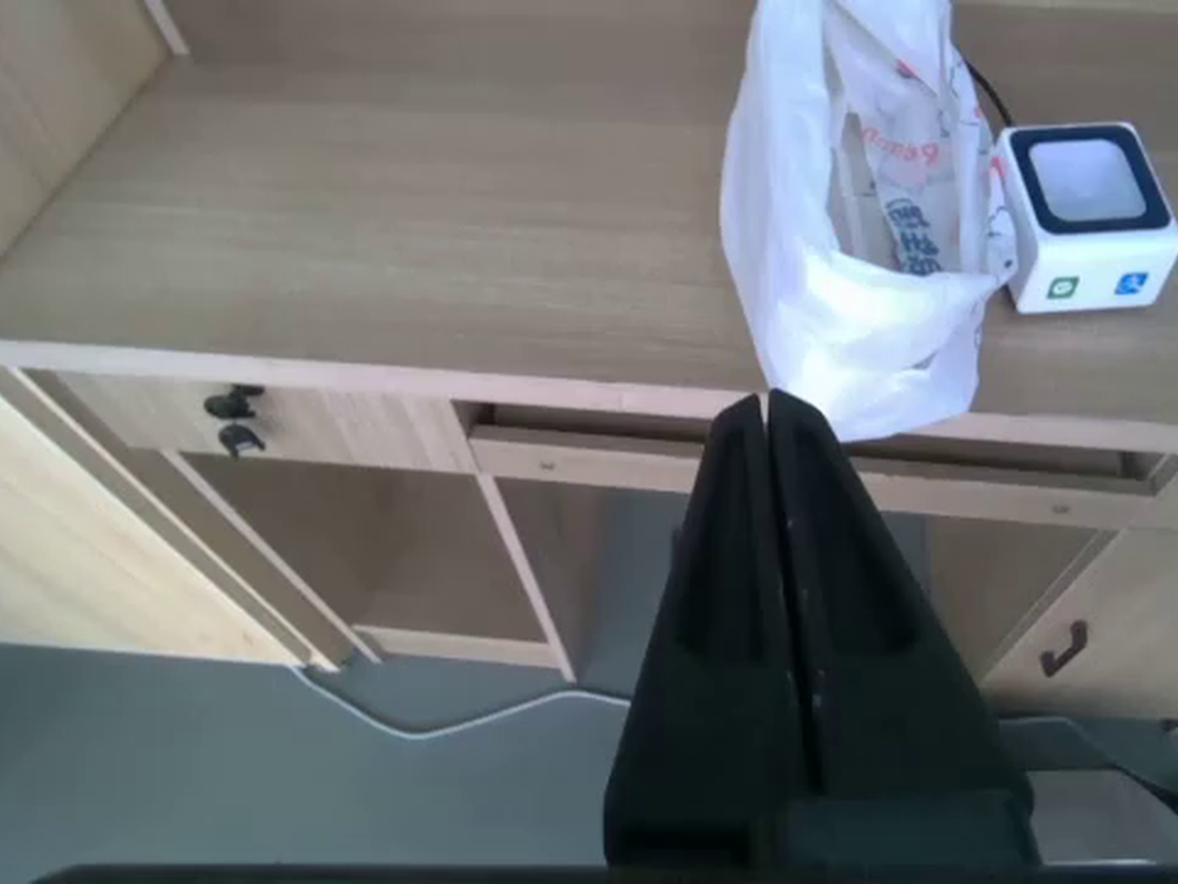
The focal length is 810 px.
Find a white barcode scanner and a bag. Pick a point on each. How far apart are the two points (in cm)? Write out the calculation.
White barcode scanner: pixel (1085, 195), depth ≈ 52.5 cm
Bag: pixel (867, 222), depth ≈ 57.7 cm
Gap across the image ≈ 13.2 cm
Depth gap = 57.7 - 52.5 = 5.2 cm
Distance = sqrt(gap across the image^2 + depth gap^2) = sqrt(13.2^2 + 5.2^2) = 14.2 cm
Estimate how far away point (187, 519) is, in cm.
79.5
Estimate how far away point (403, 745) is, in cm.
111.9
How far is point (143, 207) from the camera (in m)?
0.600
